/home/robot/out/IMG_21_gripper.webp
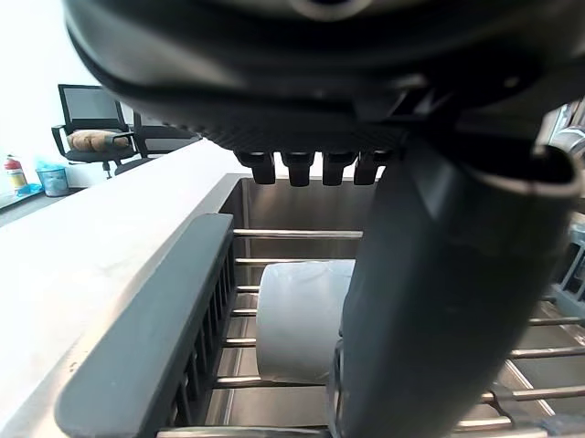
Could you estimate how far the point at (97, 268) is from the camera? 0.219 meters
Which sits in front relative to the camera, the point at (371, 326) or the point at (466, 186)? the point at (466, 186)
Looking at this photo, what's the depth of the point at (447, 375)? 0.063 meters
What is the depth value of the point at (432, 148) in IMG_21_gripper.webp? 0.050 meters
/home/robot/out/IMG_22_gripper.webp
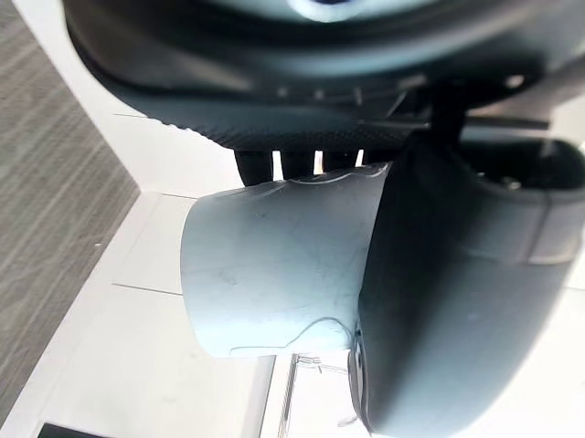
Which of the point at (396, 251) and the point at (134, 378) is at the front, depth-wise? the point at (396, 251)
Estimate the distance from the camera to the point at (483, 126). 0.048 meters
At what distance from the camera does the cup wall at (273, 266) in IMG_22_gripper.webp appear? 0.078 meters
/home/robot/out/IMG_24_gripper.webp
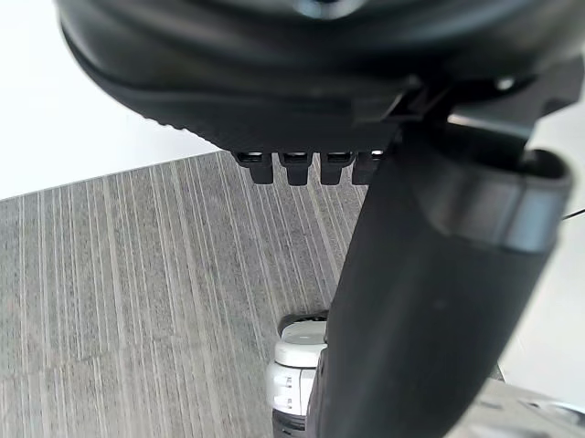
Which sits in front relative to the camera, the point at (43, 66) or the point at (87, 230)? the point at (43, 66)
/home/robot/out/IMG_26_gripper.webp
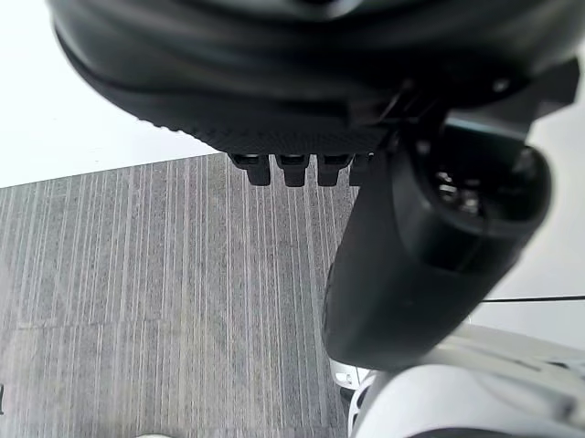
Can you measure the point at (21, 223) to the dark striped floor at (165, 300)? 0.538 meters
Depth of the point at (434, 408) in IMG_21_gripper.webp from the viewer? 0.069 meters
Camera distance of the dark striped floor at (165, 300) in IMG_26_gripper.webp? 0.673 meters
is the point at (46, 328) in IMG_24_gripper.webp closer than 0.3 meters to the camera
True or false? false
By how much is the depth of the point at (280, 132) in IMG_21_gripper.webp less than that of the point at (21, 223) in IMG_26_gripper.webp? 0.730 meters
